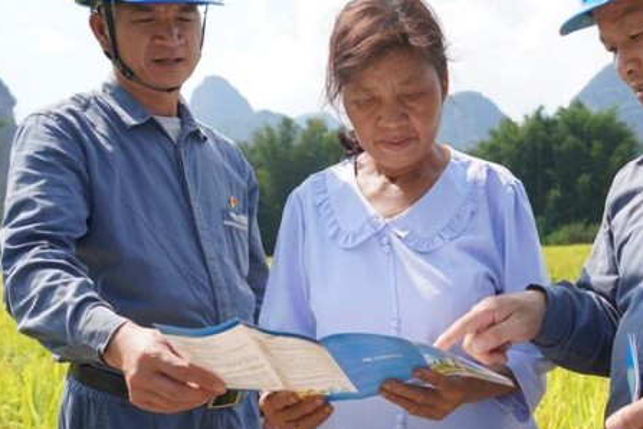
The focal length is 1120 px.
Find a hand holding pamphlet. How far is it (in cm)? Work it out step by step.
Position in the image: (312, 359)
Opposite edges: (169, 341), (511, 382)
Span in pixels = √((511 − 169)² + (382 − 341)²) = 344 px
Real span ≈ 49.7 cm
Depth = focal length × real span / span in pixels = 1120 × 49.7 / 344 = 161.8 cm
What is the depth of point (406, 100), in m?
1.964
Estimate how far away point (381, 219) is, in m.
1.961
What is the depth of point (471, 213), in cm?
196.5
